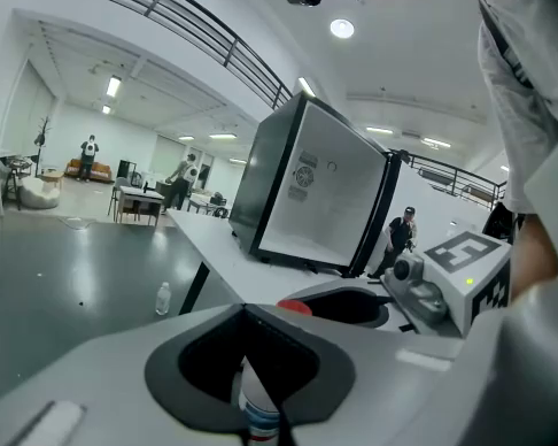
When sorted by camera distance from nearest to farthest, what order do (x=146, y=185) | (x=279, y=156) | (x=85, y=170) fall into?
1. (x=279, y=156)
2. (x=146, y=185)
3. (x=85, y=170)

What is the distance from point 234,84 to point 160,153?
4442mm

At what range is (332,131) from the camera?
53.4 centimetres

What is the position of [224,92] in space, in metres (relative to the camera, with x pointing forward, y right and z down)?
(2.376, -0.811, -2.175)

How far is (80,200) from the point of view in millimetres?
2280

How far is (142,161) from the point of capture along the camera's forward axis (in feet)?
16.324

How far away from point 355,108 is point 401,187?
477.8 cm

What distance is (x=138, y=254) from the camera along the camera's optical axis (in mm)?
1414

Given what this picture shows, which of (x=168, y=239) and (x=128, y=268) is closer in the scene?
(x=128, y=268)

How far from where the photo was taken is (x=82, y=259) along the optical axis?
896 millimetres

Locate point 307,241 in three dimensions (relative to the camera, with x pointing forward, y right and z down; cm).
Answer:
(74.8, 12.0, 8.0)

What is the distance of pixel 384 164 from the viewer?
602 millimetres

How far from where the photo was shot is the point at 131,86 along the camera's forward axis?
2300 mm

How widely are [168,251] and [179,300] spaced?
889mm

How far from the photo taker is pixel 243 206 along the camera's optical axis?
59.5cm

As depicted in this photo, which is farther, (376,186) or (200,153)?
(200,153)

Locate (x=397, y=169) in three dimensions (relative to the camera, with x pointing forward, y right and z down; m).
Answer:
(0.583, 0.437, -0.188)

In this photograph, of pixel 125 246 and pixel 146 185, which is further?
pixel 146 185

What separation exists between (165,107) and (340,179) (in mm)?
4887

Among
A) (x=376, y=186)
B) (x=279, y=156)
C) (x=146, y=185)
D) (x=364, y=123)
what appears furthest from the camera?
(x=364, y=123)

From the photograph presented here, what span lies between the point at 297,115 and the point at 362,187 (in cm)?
39.1

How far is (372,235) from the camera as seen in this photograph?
0.629m

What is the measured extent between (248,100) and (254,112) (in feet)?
0.864
